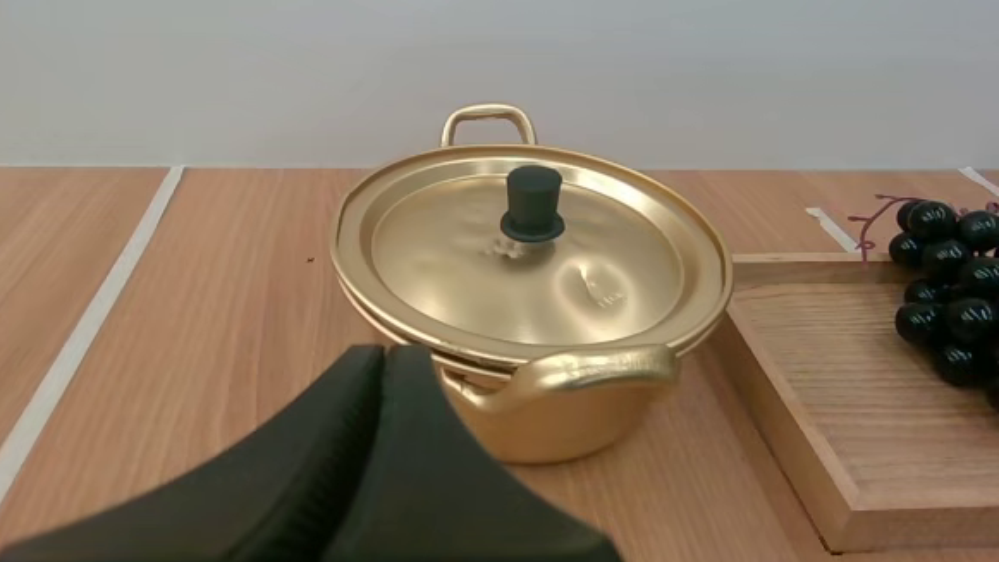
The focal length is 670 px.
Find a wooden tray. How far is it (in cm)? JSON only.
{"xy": [886, 451], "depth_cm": 27.4}
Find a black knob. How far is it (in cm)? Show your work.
Location: (530, 222)
Edges: (533, 165), (533, 241)
Apparent span = 241 - 165 = 76 px
Physical span ≈ 3.2 cm
Depth = focal length × physical span / apparent span = 670 × 3.2 / 76 = 28.2 cm
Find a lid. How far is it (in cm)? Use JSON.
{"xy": [496, 253], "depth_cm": 27.0}
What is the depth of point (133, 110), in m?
0.452
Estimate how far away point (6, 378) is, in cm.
29.7
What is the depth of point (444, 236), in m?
0.281
